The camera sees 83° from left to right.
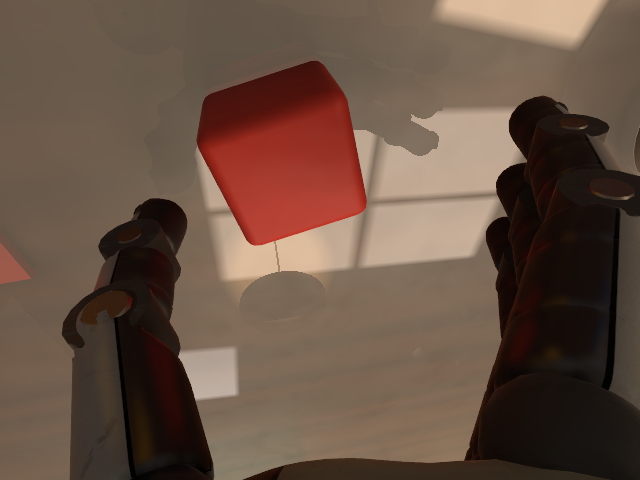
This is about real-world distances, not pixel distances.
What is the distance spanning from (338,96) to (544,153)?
0.06 m

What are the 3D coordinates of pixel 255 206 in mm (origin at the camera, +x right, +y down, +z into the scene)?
(-22, -11, 122)

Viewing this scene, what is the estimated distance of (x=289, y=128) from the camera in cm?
10.7

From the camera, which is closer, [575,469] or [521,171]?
[575,469]

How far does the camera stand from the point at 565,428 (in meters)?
0.04

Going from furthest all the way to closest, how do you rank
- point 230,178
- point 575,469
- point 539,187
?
point 230,178 > point 539,187 > point 575,469

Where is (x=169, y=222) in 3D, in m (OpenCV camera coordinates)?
(-0.053, -0.006, 0.128)

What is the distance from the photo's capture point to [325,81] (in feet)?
0.37

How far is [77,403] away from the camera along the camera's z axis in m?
0.07

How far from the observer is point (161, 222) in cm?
12.5

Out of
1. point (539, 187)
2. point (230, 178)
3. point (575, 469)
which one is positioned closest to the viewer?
point (575, 469)

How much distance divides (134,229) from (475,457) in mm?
111

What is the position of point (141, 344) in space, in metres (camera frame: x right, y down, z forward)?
(-0.040, 0.023, 0.080)

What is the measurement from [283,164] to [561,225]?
7.7 cm

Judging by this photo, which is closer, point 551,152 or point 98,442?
point 98,442

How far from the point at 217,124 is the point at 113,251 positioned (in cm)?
5.0

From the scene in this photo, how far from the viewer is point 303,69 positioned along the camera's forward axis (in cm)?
12.5

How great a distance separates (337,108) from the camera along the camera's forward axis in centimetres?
10.6

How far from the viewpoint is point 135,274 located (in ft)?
0.33

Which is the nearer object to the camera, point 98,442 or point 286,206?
point 98,442

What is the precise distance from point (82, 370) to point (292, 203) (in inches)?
2.94

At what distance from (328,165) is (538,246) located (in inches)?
2.69

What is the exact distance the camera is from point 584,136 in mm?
87
